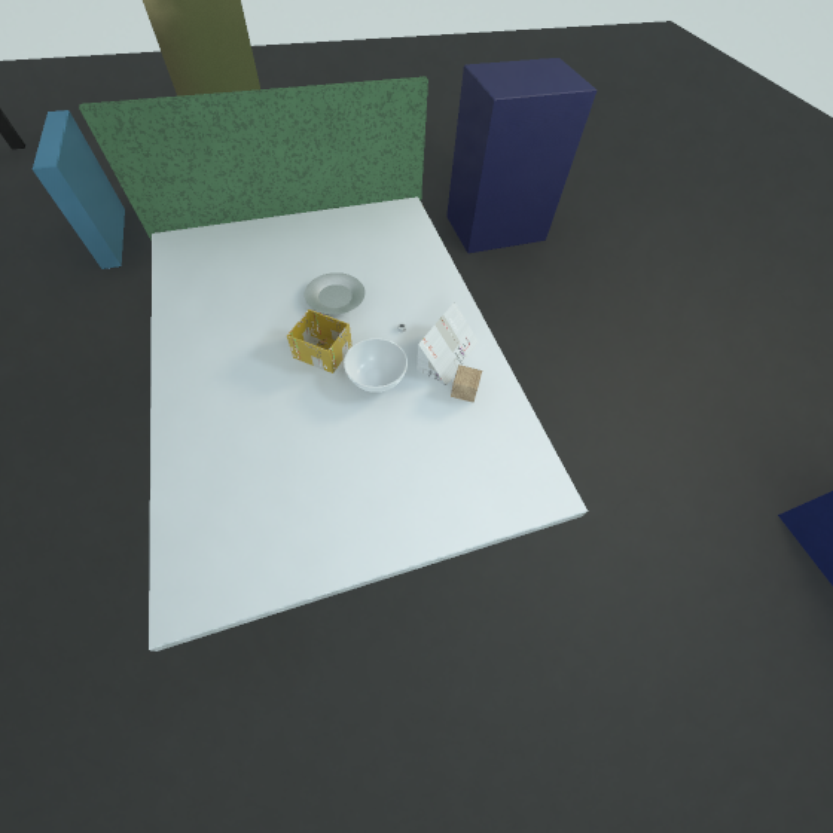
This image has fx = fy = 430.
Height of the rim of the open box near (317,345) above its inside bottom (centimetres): 6.8 cm
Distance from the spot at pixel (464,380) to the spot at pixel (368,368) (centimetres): 21.4 cm
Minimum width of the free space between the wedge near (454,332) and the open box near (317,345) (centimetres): 15.8 cm
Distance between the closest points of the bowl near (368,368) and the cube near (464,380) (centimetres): 9.8 cm
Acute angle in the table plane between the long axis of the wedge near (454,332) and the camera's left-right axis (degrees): 58 degrees
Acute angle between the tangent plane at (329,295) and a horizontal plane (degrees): 1 degree
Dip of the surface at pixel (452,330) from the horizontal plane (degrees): 48 degrees
